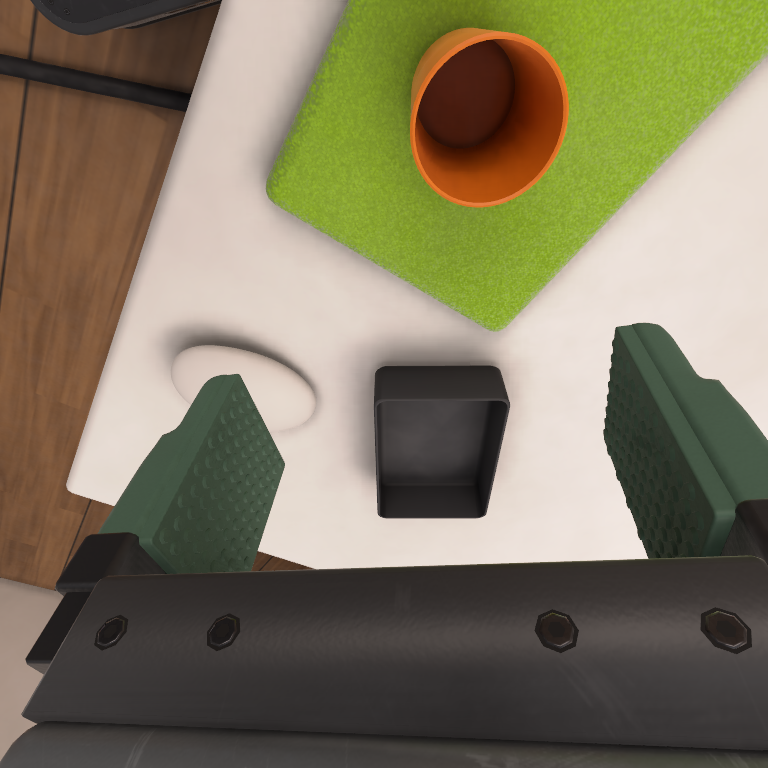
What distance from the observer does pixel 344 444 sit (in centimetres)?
52.1

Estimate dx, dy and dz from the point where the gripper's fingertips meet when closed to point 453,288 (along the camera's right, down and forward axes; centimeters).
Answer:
(4.3, -8.0, 23.7)

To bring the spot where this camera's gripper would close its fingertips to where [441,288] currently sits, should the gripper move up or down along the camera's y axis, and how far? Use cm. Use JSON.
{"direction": "up", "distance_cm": 8.0}

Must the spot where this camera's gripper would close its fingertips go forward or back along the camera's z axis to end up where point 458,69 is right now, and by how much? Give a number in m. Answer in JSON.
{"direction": "forward", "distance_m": 0.137}

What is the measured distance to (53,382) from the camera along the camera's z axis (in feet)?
4.853

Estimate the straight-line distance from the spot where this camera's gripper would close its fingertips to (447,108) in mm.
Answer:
228

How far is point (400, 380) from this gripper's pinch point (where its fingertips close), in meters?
0.298

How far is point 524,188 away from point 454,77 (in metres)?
0.095

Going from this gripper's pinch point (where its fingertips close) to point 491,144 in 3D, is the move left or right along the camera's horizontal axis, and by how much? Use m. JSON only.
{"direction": "right", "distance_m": 0.053}

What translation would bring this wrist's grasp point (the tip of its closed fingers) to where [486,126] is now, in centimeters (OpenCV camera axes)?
(5.1, -16.2, 15.6)

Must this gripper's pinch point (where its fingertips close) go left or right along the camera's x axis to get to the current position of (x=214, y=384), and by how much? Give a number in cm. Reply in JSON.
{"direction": "left", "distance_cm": 5.6}

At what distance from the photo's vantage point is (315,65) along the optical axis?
0.970ft

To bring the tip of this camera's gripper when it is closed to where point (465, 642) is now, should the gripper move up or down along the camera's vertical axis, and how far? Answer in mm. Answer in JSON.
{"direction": "down", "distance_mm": 25}

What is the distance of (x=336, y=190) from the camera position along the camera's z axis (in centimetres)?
32.0

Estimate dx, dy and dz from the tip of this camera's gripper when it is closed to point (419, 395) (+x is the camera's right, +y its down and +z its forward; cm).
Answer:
(2.0, 0.4, 28.2)

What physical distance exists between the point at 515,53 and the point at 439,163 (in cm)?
6.2

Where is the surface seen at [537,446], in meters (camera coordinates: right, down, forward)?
(0.169, 0.069, 0.521)

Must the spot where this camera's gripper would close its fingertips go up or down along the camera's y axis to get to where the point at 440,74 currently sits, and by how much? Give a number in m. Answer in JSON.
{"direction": "up", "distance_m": 0.182}

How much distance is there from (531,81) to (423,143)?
2.39 inches

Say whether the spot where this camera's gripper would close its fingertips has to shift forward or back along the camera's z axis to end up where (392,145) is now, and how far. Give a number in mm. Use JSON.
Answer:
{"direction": "forward", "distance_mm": 171}
